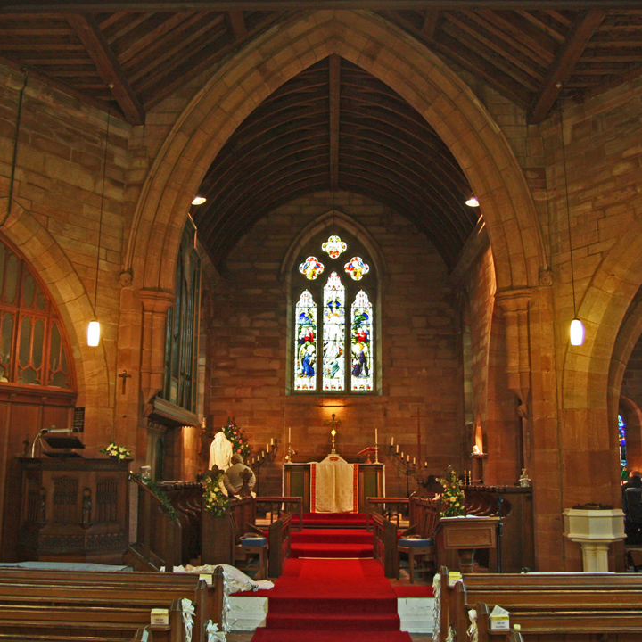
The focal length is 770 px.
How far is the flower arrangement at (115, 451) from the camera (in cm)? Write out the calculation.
Opposite edges: (104, 446), (132, 458)
Actual span ≈ 30.5 cm
Apparent span = sqrt((132 - 104)^2 + (458 - 446)^2) = 30 px
Depth = focal length * actual span / apparent span = 770 * 30.5 / 30 = 782.8 cm
